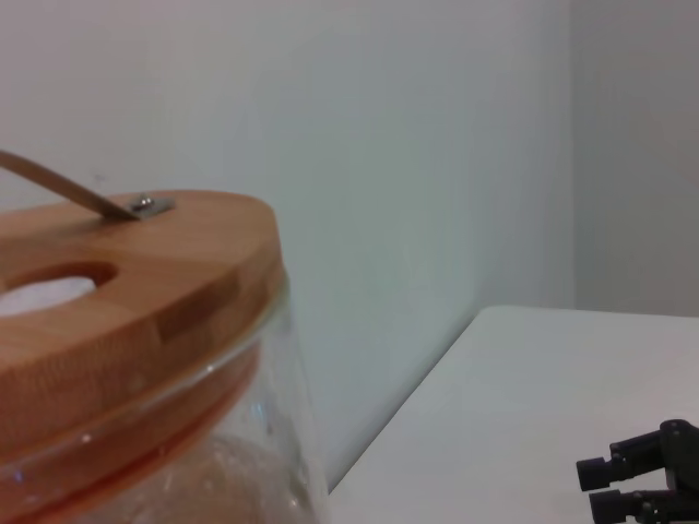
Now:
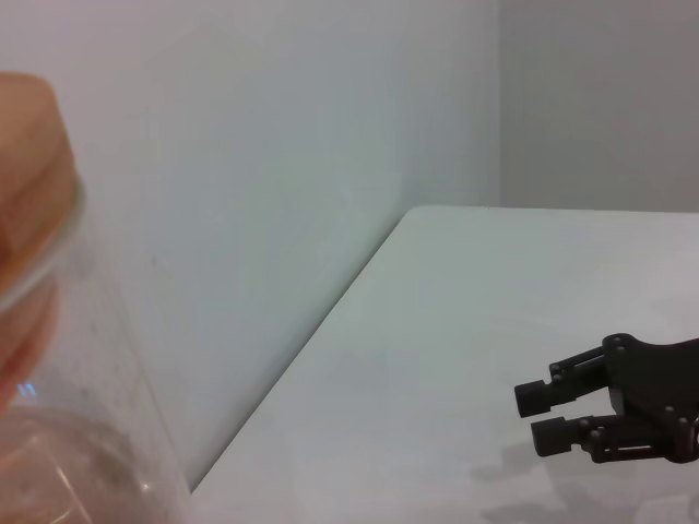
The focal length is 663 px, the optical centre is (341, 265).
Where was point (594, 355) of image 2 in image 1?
[652, 438]
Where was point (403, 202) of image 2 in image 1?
[476, 300]
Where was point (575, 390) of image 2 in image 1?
[632, 468]
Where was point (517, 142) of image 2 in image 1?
[587, 250]
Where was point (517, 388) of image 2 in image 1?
[578, 463]
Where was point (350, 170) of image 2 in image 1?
[427, 268]
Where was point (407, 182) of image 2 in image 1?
[480, 282]
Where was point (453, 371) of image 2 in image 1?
[521, 456]
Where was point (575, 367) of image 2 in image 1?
[633, 448]
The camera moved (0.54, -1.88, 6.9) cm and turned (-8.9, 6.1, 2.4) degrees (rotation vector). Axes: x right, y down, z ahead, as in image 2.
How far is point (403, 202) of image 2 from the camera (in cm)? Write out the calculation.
In image 1: (476, 300)
Lens distortion: small
Without the rotation = (476, 300) rotated by (8.9, -6.1, -2.4) degrees = (403, 193)
Shift in y = 193 − 202 = -9 px, too small to triangulate
Depth ≈ 77.3 cm
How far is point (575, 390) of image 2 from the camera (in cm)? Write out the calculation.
In image 1: (632, 468)
Lens distortion: small
Without the rotation = (632, 468) rotated by (8.9, -6.1, -2.4) degrees = (549, 344)
Shift in y = 344 − 390 = -46 px
Pixels from centre = 344 − 265 = 79 px
Depth = (focal length × move down − pixels from centre × move ahead) / shift = (663 × (-1.88) − 79 × 6.9) / (-46) = (-1246.44 − 545.1) / (-46) = -1791.54 / (-46) = 38.9 cm
